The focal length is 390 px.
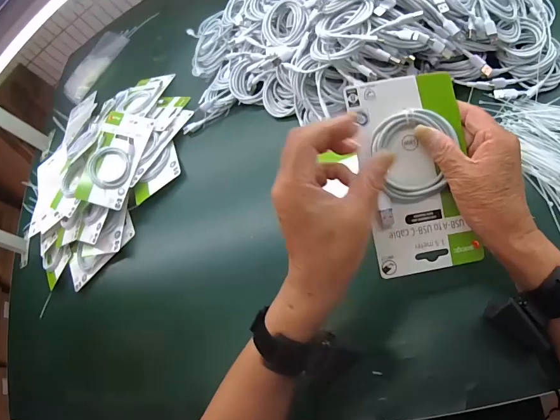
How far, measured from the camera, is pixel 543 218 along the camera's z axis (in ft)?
1.227

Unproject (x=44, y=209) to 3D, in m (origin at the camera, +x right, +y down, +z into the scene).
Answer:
(-0.503, -0.022, 0.730)

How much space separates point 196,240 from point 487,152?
1.489ft

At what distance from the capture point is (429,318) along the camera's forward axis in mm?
403

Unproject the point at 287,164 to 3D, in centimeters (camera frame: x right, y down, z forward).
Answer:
(0.5, -3.4, 29.8)

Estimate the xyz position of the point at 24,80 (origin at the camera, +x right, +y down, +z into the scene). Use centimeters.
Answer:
(-137.3, -73.1, 168.5)

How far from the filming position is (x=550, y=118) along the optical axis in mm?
406

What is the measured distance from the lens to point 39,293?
745 mm

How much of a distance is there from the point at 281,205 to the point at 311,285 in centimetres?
6.7

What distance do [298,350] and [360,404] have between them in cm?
13.6

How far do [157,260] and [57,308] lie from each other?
0.903 feet

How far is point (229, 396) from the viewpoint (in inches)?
12.92

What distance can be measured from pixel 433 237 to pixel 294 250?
0.129 metres

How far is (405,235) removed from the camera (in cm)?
34.1

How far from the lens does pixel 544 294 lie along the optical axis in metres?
0.273

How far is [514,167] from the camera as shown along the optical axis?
0.283 m

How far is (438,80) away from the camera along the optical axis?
32.5cm
